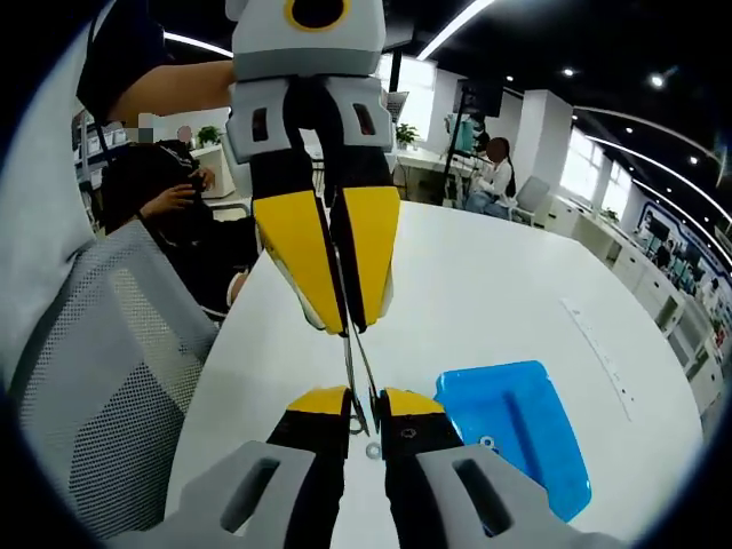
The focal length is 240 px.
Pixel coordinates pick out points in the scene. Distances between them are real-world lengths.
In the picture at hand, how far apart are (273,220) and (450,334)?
26.6 cm

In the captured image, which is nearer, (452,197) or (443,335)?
(443,335)

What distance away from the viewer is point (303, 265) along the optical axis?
7.0 cm

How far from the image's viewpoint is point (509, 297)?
1.189 ft

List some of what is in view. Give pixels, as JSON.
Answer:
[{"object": "grey mesh chair", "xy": [104, 390]}]

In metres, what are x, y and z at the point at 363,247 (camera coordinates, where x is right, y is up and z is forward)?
(-0.002, 0.010, 0.075)

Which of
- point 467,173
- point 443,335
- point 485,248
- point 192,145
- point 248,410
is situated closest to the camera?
point 248,410

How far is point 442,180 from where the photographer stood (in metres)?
2.064

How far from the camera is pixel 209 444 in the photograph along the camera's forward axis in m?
0.136

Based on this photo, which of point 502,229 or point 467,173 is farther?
point 467,173

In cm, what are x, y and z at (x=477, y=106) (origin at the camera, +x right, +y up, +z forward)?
(83.1, 131.4, 134.9)

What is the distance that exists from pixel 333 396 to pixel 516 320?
0.332m

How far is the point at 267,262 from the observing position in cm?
36.2

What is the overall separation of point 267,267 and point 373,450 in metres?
0.297

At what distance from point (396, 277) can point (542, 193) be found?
2417 millimetres

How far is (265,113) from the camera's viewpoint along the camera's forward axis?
80mm

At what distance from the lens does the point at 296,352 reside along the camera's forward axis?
0.779ft

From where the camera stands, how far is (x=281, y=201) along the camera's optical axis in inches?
2.82
